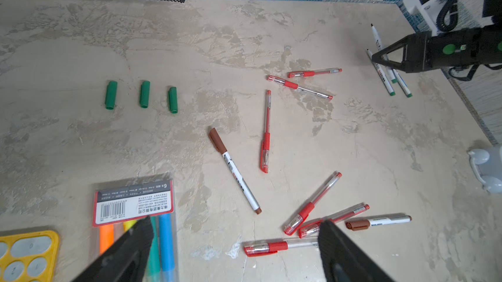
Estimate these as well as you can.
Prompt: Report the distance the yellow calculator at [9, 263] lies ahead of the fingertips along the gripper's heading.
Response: About 5.7 cm

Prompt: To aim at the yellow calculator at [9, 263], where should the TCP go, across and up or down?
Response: 23.8 cm to the left; 13.0 cm down

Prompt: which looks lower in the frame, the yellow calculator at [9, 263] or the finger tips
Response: The yellow calculator at [9, 263]

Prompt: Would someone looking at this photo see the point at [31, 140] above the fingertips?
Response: Yes

